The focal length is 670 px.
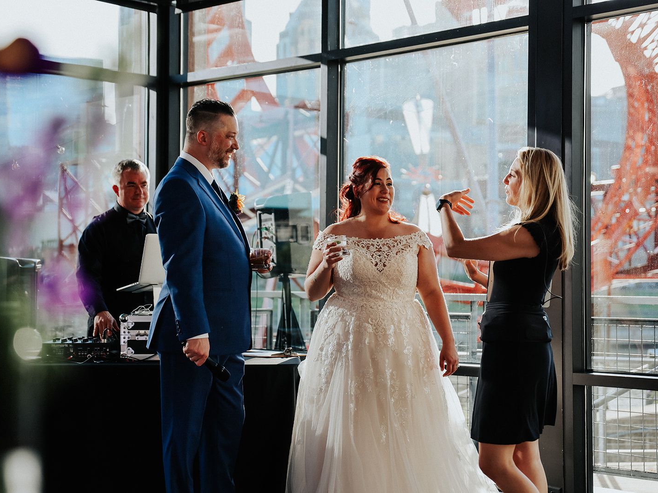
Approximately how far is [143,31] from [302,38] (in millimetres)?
1278

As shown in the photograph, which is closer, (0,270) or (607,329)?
(607,329)

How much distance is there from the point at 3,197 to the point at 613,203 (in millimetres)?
3679

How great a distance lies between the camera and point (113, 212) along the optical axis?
12.4 feet

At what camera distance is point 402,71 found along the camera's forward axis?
13.1 ft

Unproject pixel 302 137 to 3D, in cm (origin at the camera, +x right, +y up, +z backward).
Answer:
(-17, 71, -437)

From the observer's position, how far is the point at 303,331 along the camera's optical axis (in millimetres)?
4324

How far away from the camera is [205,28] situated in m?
4.75

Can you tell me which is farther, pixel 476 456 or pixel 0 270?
pixel 0 270

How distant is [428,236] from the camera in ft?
12.9

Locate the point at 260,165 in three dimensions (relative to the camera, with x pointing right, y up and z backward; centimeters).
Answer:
(-46, 55, -453)

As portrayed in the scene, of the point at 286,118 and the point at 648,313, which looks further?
the point at 286,118

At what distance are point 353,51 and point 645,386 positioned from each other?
2.45m

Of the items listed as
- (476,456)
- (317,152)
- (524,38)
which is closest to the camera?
(476,456)

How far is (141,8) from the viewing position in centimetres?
476

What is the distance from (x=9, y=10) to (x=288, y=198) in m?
2.13

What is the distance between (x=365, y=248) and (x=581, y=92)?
1507 mm

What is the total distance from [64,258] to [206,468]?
8.00ft

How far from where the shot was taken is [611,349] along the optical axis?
340 centimetres

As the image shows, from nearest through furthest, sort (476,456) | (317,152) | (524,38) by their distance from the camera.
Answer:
(476,456) < (524,38) < (317,152)

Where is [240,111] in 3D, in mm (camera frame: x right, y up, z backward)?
(-611, 933, -4608)

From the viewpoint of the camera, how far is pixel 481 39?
3732mm

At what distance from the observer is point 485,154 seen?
146 inches
